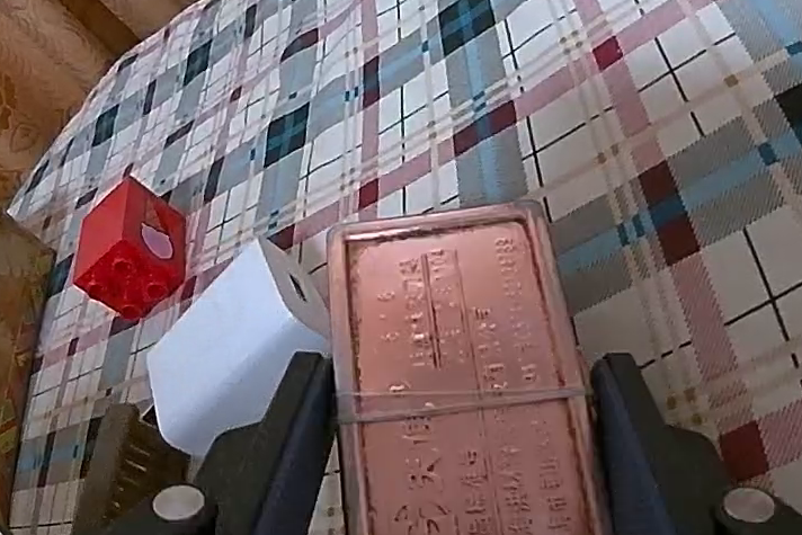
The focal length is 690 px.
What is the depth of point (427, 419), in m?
0.107
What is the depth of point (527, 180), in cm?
16.8
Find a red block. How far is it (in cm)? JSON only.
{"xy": [133, 235], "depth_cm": 22.5}
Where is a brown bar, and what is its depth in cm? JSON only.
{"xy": [471, 480], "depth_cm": 10.1}
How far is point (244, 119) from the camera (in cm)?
28.4
